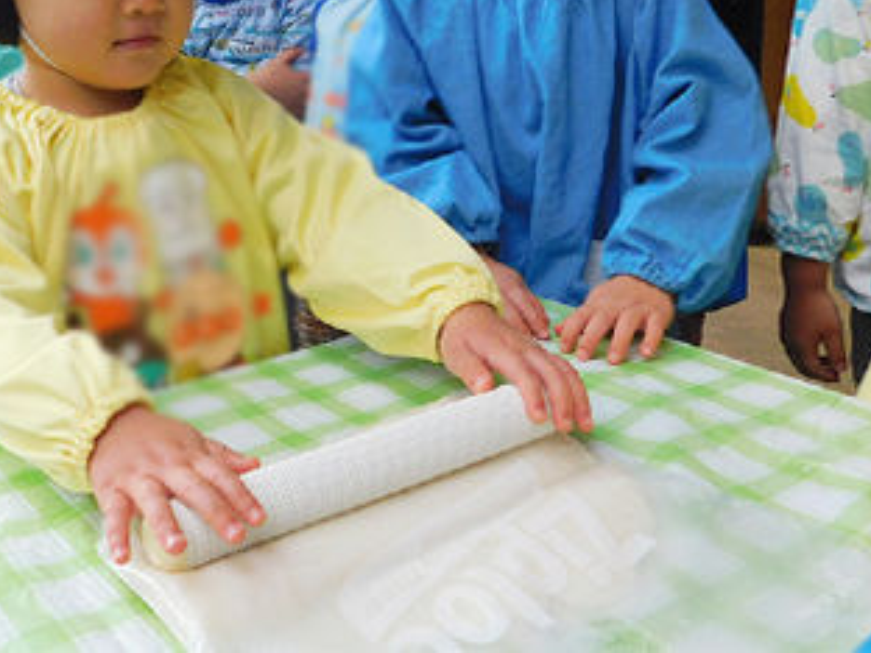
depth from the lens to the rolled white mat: 79 centimetres
